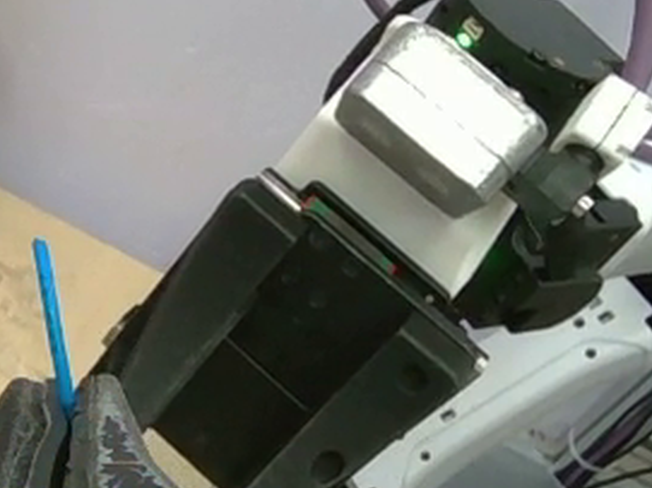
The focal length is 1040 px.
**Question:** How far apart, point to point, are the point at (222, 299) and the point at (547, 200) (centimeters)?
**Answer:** The point at (222, 299) and the point at (547, 200) are 8.4 centimeters apart.

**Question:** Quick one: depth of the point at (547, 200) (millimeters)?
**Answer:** The estimated depth of the point at (547, 200) from the camera is 259 millimeters.

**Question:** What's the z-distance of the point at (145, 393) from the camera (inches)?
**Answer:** In camera coordinates, the point at (145, 393) has a depth of 11.1 inches.

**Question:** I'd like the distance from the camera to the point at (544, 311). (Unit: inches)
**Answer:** The point at (544, 311) has a depth from the camera of 15.6 inches.

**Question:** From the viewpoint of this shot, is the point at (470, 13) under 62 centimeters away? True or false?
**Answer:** true

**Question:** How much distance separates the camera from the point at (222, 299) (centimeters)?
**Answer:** The camera is separated from the point at (222, 299) by 27.3 centimeters.

